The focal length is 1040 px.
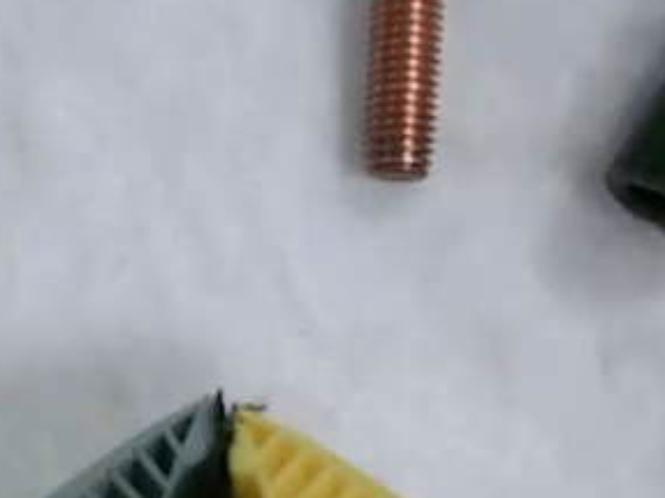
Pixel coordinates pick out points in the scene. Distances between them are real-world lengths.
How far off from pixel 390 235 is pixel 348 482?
4.4 cm

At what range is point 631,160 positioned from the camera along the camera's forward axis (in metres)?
0.136

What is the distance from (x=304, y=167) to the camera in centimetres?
14.6

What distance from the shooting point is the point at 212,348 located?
14.3 cm

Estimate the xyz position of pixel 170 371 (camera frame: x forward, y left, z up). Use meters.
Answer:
(0.142, 0.022, -0.017)

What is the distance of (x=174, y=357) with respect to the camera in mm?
142

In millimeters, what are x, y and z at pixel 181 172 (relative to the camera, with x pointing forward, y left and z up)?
(146, 21, 11)

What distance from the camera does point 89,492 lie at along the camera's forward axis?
0.339ft

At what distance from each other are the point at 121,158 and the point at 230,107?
0.017m

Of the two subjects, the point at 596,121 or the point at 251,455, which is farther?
the point at 596,121

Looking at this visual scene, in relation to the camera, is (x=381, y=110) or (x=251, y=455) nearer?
(x=251, y=455)

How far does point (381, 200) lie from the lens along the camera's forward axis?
0.145 metres

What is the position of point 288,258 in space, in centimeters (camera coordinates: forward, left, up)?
(14.4, 0.6, -0.1)

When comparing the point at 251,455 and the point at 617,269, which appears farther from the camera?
the point at 617,269

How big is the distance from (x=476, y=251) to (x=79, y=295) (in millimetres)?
55

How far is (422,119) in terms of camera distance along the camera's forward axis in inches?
5.49

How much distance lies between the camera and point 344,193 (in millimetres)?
145

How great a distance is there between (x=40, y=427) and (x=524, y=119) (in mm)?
79

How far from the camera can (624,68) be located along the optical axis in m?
0.147

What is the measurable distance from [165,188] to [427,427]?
0.049 m
